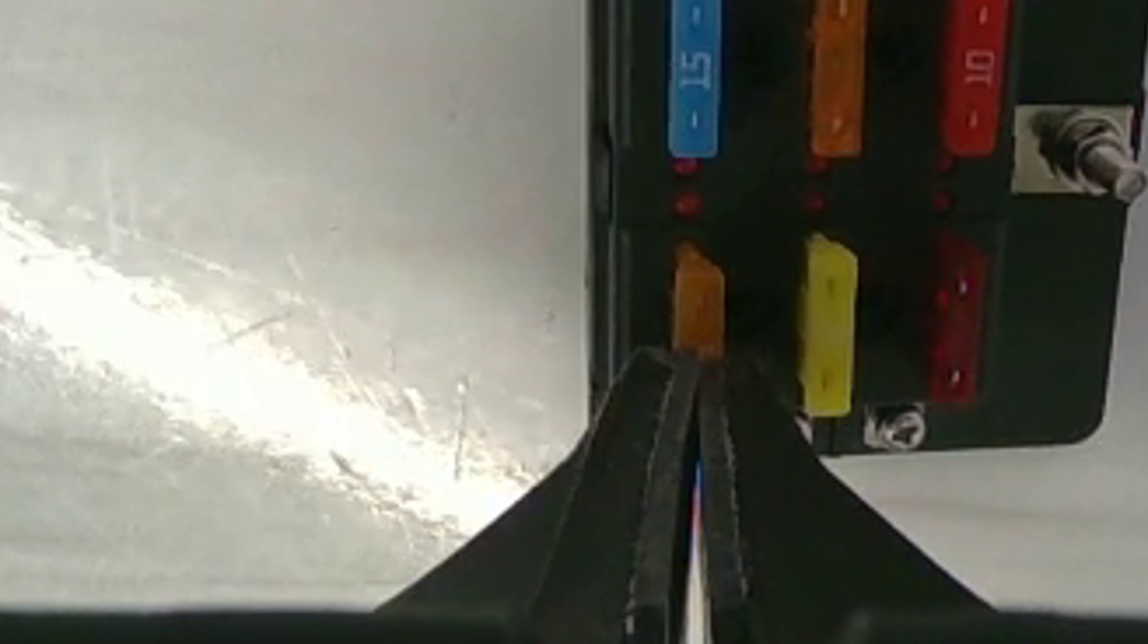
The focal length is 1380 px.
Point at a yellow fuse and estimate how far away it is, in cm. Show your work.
Position in the image: (831, 267)
Edge pixels: (823, 415), (829, 240)
Span in pixels = √((829 − 823)² + (415 − 240)²) = 175 px
Real span ≈ 2.1 cm
Depth = focal length × real span / span in pixels = 1380 × 2.1 / 175 = 16.6 cm
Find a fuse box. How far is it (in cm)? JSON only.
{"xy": [869, 5], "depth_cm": 15.2}
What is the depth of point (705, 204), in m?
0.156
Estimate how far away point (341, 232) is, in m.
0.169
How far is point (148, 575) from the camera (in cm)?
17.9
